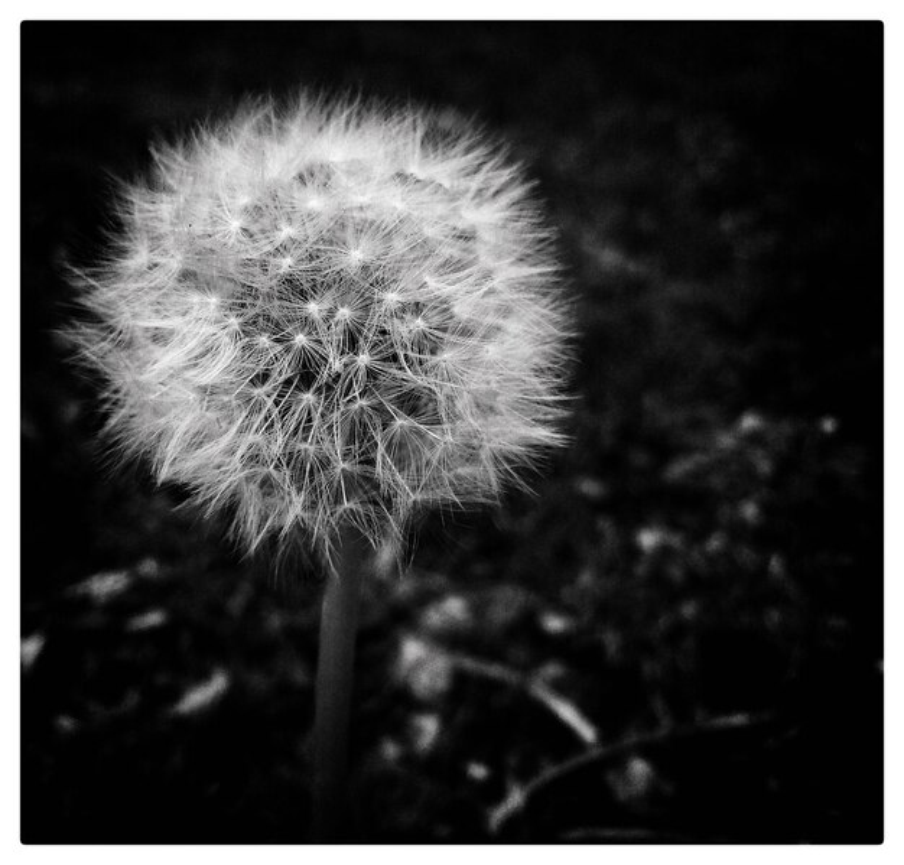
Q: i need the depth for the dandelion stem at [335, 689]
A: 10.1cm
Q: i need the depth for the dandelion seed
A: 9.0cm
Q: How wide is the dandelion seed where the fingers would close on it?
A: 4.2cm
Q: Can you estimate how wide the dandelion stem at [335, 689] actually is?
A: 0.3cm
